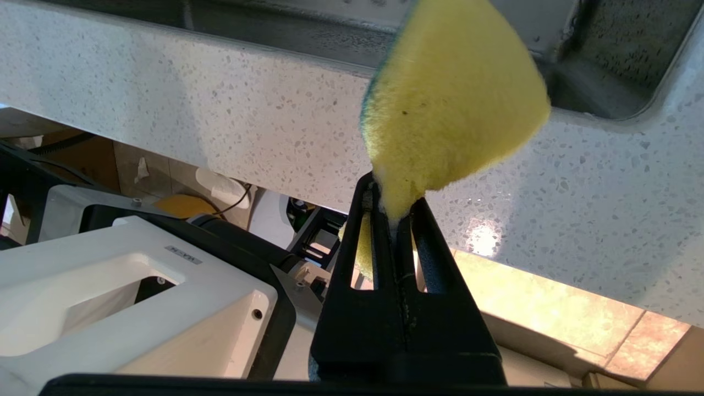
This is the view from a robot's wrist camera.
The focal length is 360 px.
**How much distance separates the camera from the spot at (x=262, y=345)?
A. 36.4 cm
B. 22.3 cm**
A

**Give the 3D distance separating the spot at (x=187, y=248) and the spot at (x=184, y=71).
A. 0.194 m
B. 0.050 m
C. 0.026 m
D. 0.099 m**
A

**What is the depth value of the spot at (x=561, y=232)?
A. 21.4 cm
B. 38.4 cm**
A

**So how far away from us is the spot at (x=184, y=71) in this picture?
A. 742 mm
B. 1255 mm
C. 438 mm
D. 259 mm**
D

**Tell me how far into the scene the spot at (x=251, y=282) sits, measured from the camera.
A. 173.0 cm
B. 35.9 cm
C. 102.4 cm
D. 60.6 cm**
B

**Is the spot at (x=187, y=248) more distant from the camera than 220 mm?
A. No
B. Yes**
B

